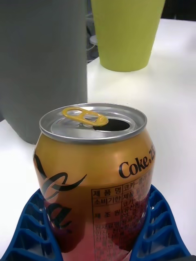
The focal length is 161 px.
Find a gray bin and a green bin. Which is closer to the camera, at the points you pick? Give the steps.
Gray bin: at (42, 65), depth ≈ 19.4 cm
Green bin: at (124, 35), depth ≈ 40.3 cm
Depths: 19.4 < 40.3
Closer: gray bin
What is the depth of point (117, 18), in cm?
37.4
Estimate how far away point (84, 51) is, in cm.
23.5
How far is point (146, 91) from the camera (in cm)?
41.3
